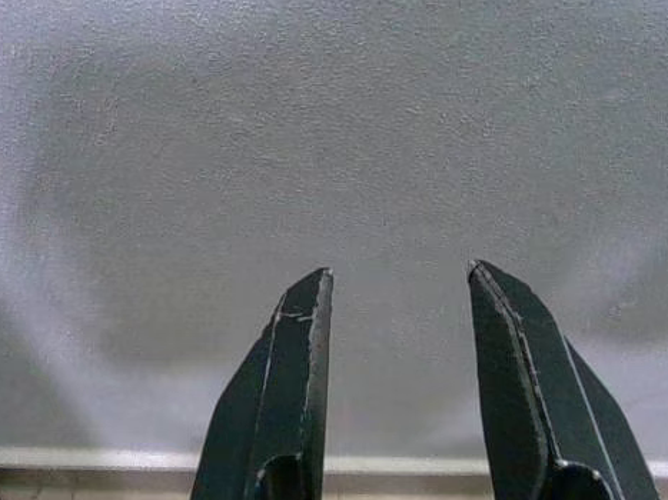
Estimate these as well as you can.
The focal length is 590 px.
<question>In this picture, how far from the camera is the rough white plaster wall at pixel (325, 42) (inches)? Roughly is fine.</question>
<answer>9</answer>
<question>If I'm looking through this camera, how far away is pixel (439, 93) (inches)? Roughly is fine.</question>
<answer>10</answer>
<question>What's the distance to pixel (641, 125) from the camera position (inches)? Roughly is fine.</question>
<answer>11</answer>
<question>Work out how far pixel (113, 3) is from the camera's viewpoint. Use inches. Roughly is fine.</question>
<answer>9</answer>
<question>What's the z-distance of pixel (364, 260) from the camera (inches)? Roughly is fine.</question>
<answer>14</answer>
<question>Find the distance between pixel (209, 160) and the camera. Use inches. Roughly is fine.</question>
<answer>12</answer>
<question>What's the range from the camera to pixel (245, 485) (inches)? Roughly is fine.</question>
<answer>3</answer>
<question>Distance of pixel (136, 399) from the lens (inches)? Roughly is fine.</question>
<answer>22</answer>
